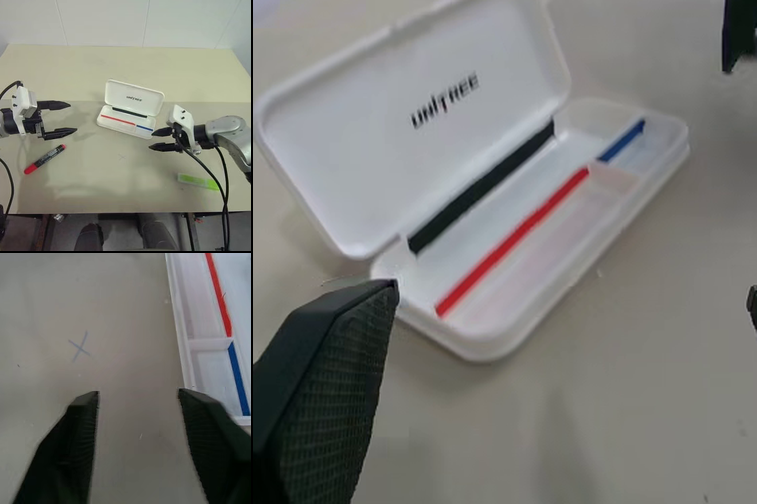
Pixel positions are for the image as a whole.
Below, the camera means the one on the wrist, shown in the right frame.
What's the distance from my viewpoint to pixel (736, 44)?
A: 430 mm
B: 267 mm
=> B
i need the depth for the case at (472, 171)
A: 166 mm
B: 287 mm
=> B
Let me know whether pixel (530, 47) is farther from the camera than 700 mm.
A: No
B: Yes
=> A
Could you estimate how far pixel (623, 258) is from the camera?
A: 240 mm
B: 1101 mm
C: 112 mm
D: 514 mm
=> A
